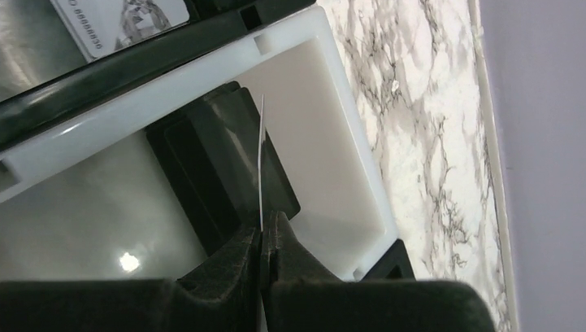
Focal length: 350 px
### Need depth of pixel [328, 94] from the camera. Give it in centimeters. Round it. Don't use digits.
Fifteen centimetres.

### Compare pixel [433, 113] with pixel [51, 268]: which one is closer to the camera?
Pixel [51, 268].

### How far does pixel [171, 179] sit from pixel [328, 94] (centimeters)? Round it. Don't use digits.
Nine centimetres.

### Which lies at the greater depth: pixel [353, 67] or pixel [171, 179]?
Pixel [353, 67].

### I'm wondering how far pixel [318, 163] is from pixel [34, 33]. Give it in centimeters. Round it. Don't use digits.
Fourteen centimetres.

